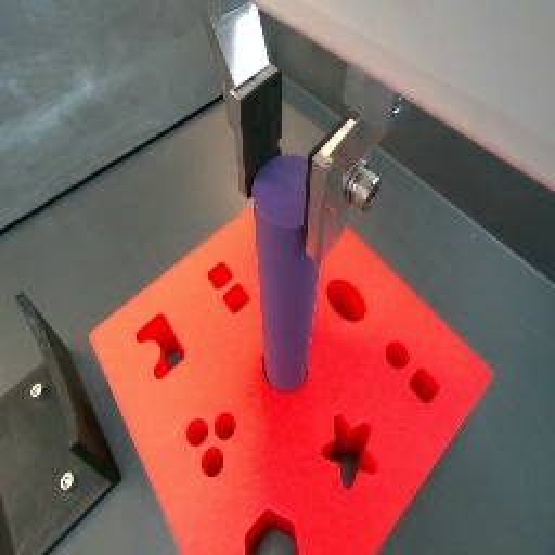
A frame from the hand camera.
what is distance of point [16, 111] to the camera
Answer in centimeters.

40.4

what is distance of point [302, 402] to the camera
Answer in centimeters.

24.7

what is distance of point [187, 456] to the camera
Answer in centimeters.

23.1

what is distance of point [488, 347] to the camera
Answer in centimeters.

31.7

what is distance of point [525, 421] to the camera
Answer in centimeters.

28.4

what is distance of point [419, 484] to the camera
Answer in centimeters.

21.9

